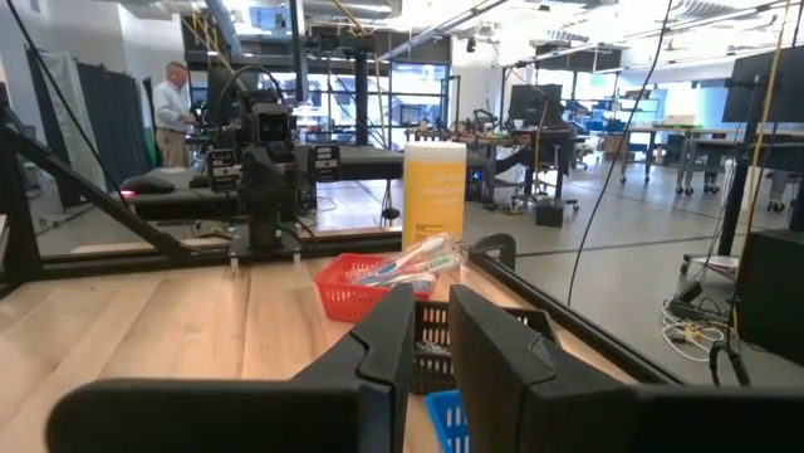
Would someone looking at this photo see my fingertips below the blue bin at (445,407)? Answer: No
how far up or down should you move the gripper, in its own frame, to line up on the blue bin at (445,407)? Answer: Down 0.171 meters
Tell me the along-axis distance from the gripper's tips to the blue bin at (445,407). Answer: Approx. 0.140 meters
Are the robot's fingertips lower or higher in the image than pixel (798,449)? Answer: Higher
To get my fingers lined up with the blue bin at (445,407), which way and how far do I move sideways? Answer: Right 0.023 meters
